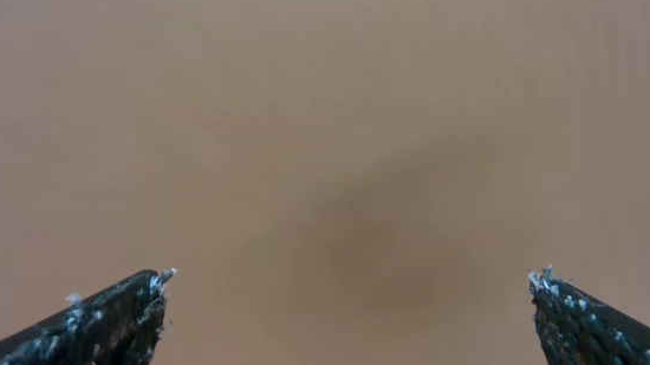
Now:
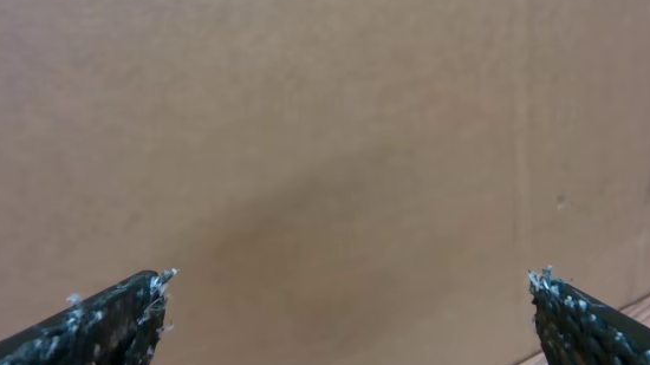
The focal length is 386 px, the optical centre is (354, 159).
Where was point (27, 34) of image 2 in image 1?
[269, 7]
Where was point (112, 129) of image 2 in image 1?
[320, 88]
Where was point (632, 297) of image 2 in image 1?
out of view
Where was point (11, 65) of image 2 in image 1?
[254, 34]
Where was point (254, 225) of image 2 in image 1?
[422, 180]
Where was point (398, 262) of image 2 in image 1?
[551, 228]
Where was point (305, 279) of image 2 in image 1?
[459, 236]
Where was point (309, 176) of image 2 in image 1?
[479, 136]
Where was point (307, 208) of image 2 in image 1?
[473, 167]
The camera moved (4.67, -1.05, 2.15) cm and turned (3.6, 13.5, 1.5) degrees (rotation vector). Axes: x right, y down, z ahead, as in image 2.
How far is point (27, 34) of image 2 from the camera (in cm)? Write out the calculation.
In image 1: (269, 7)
Lens distortion: small
Corrected for the turn = (269, 7) rotated by (-3.6, -13.5, -1.5) degrees = (166, 26)
Shift in x = 166 - 27 = 139 px
Pixels from centre = 166 - 354 = -188 px
Depth = (focal length * move right - pixels from centre * move ahead) / shift = (386 * 4.67 - (-188) * 2.15) / 139 = (1802.62 - (-404.2)) / 139 = 2206.82 / 139 = 15.9 cm
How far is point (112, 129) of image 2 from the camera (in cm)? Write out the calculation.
In image 1: (320, 88)
Lens distortion: small
Corrected for the turn = (320, 88) rotated by (-3.6, -13.5, -1.5) degrees = (224, 112)
Shift in x = 224 - 112 = 112 px
Pixels from centre = 224 - 354 = -130 px
Depth = (focal length * move right - pixels from centre * move ahead) / shift = (386 * 4.67 - (-130) * 2.15) / 112 = (1802.62 - (-279.5)) / 112 = 2082.12 / 112 = 18.6 cm
